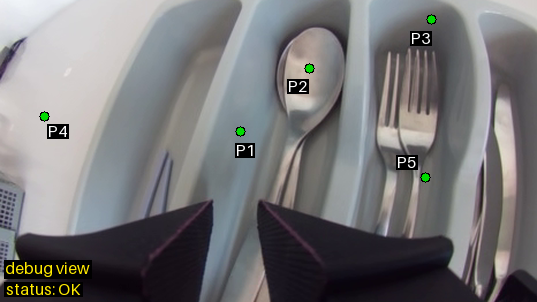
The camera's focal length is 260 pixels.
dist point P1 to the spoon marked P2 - 5.6 cm
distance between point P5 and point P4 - 46.8 cm
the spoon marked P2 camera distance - 14.9 cm
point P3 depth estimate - 11.0 cm
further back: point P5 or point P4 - point P4
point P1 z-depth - 14.1 cm
